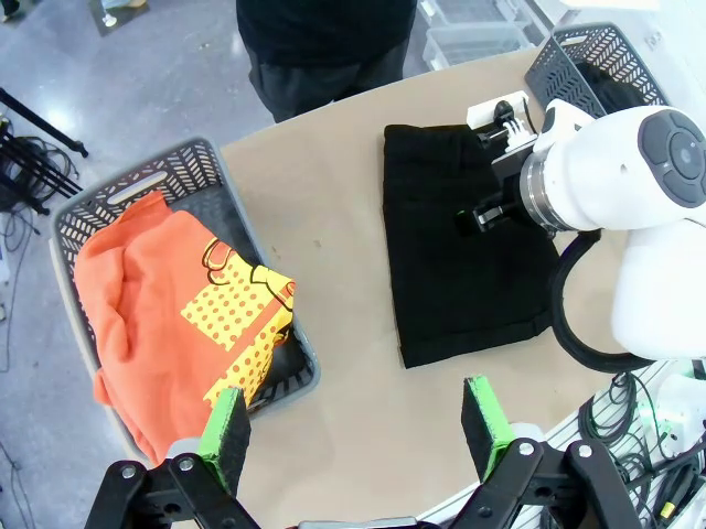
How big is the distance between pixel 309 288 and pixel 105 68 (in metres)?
1.720

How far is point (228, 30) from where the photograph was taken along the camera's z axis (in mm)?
1549

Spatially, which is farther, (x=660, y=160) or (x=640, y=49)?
(x=640, y=49)

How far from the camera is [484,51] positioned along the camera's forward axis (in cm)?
169.1

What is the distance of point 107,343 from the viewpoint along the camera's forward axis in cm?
30.9

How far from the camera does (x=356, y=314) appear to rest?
521 mm

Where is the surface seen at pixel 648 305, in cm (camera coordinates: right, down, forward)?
(22.5, 3.0, 24.3)

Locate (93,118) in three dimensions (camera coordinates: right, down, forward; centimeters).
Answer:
(-112.7, -64.5, 140.2)

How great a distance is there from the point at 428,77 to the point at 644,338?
51.8 centimetres

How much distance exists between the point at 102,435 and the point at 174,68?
1.539 meters

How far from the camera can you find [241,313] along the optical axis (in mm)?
353

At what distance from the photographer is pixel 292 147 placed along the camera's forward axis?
1.806ft

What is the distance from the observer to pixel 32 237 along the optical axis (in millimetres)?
1281

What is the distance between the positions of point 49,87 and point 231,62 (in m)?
0.962

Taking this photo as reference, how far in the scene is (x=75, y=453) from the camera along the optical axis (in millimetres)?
1166

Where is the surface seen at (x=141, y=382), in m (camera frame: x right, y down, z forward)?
(-0.176, 0.098, 0.294)

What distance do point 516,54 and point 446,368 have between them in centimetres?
58.4

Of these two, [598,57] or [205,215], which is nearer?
[205,215]

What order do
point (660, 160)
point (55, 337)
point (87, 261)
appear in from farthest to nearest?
point (55, 337), point (87, 261), point (660, 160)

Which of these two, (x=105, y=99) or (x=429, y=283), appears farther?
(x=105, y=99)

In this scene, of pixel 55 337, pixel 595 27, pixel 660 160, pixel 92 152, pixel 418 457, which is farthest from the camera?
pixel 92 152

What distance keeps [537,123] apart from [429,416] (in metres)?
0.511

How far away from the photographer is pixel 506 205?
0.419 meters
